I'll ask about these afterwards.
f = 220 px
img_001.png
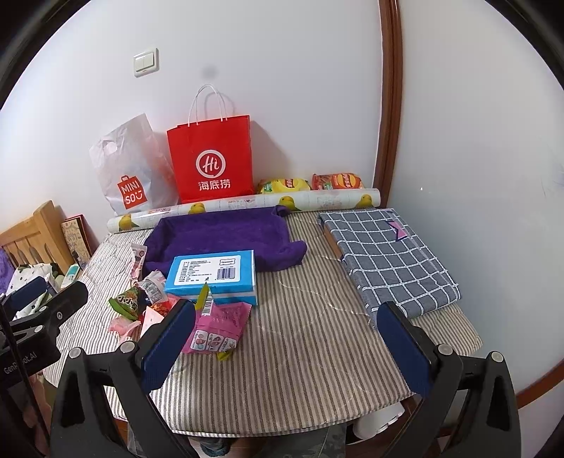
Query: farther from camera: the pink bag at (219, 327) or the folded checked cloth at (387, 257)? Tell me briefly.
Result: The folded checked cloth is deeper.
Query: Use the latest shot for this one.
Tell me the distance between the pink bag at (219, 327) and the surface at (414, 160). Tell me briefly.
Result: Best guess: 0.701 meters.
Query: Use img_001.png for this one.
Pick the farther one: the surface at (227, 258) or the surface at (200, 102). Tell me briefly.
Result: That would be the surface at (200, 102).
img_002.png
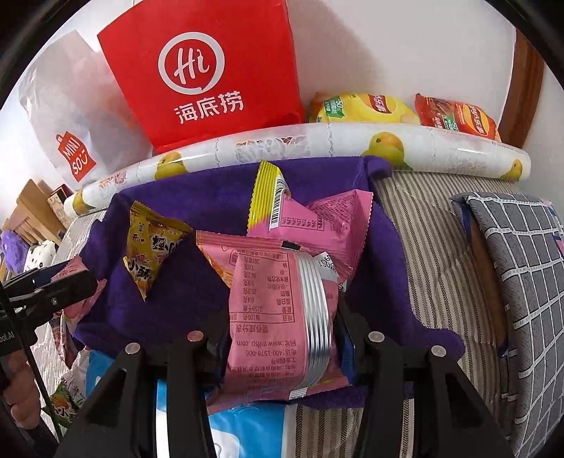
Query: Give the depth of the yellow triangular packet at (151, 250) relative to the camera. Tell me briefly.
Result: Approximately 0.173 meters.
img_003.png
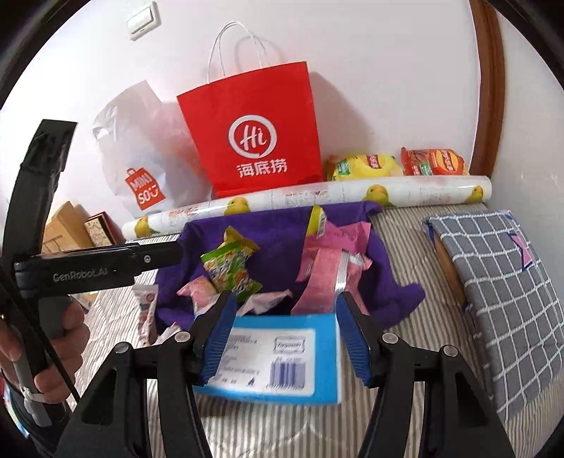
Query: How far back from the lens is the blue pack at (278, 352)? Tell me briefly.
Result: Depth: 0.179 meters.
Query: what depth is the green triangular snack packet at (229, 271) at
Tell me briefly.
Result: Depth: 0.260 meters.
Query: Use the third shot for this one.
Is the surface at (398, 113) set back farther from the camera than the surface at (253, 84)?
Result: Yes
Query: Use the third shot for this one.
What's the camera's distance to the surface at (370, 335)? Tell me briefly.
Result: It's about 0.078 meters away.
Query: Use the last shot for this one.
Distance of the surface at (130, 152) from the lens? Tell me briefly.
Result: The depth is 0.320 meters.
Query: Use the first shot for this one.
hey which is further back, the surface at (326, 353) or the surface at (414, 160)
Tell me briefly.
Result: The surface at (414, 160) is further away.
